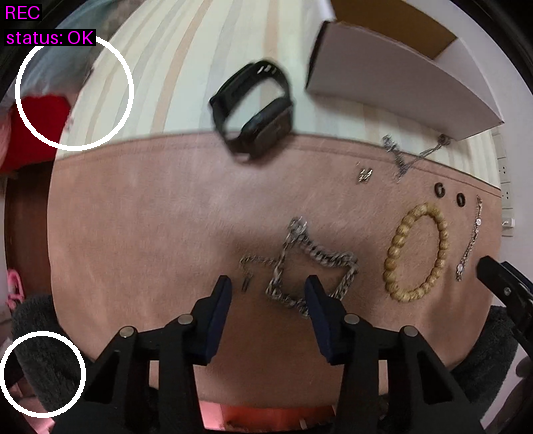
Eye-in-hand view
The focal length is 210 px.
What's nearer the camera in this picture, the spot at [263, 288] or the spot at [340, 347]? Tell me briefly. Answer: The spot at [340, 347] is closer.
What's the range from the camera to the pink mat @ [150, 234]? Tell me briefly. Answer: 12.6cm, roughly.
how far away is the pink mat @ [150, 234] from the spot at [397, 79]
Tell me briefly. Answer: Looks like 20.2cm.
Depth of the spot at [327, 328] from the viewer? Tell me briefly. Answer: Its depth is about 7.4cm.
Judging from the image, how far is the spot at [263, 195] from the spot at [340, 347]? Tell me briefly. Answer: Looks like 9.7cm.
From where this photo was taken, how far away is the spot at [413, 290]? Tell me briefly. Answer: Looks like 13.3cm.
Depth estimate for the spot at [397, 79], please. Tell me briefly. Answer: It's about 9.0cm away.
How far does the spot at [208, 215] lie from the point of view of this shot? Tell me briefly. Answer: Approximately 12.8cm.
